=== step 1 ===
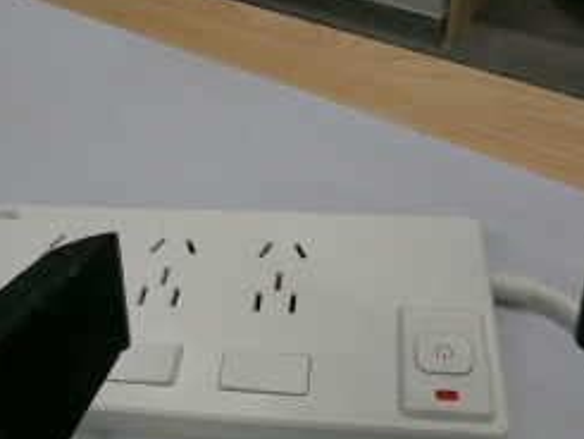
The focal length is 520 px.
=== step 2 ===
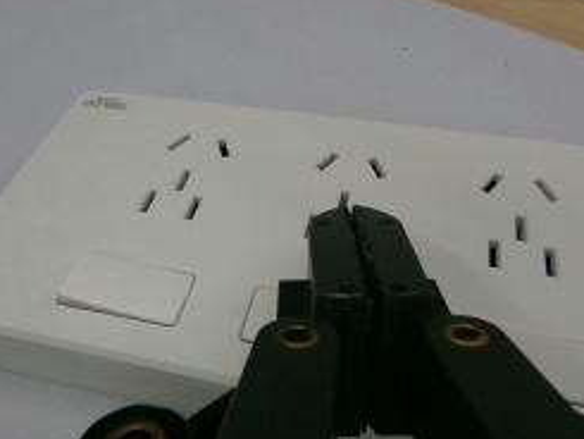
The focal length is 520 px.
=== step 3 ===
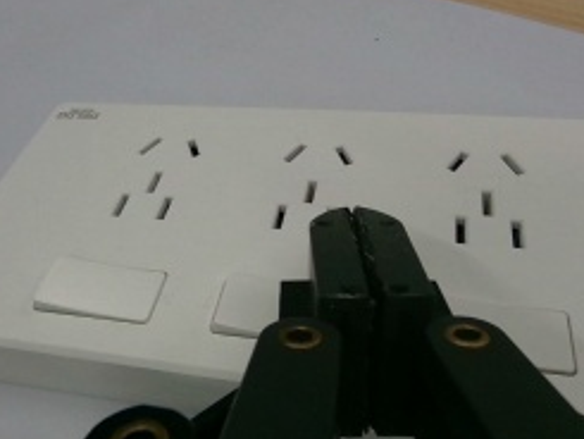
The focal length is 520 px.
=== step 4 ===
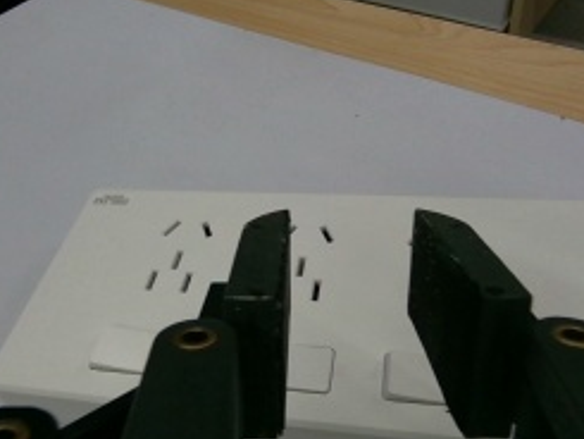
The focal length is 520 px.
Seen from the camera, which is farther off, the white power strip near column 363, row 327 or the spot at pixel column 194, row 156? The spot at pixel column 194, row 156
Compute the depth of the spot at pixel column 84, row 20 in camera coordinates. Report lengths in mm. Roughly 385 millimetres
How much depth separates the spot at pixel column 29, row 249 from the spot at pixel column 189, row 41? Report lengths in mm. Roughly 107 millimetres
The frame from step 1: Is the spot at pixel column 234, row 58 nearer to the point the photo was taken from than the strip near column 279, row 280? No
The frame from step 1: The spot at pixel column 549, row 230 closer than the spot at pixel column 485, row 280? No
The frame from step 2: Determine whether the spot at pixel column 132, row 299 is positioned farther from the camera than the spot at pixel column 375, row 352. Yes
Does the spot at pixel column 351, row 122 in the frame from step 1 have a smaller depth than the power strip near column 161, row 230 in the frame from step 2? No
